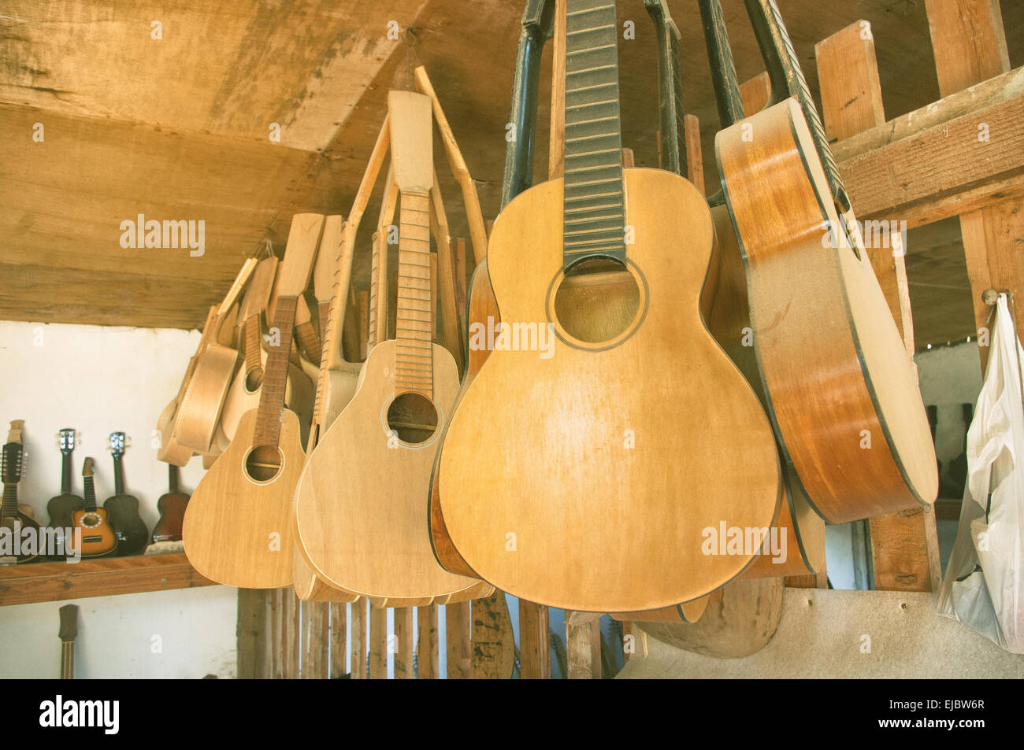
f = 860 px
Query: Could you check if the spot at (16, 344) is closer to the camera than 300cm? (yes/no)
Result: no
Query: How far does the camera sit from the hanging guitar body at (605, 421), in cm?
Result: approx. 108cm
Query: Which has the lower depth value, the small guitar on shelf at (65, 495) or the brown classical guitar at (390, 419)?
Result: the brown classical guitar
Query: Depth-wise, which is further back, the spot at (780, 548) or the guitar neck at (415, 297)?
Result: the guitar neck at (415, 297)
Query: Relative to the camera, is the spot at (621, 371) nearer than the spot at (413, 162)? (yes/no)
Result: yes
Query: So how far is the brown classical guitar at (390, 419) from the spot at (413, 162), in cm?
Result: approx. 54cm
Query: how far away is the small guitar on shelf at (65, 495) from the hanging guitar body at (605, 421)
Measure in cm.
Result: approx. 388cm
